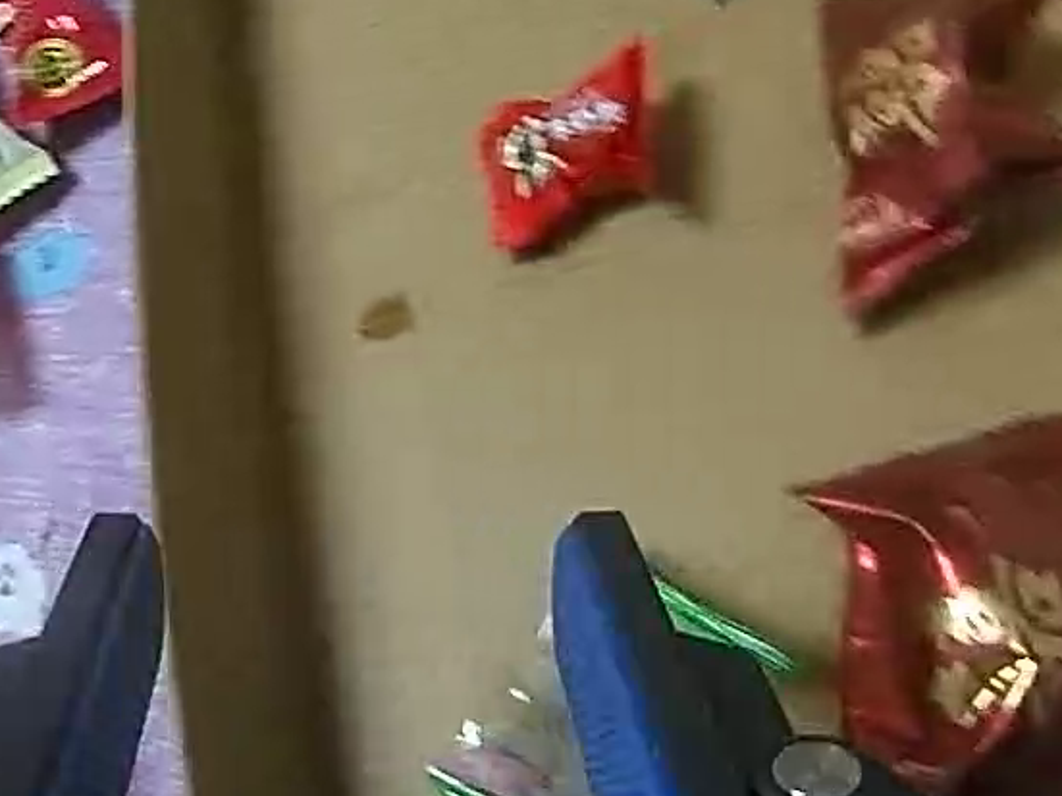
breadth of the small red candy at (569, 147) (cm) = 2.3
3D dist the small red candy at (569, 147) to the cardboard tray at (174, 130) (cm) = 7.4
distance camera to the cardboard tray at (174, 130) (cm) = 22.3
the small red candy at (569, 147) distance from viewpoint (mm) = 205
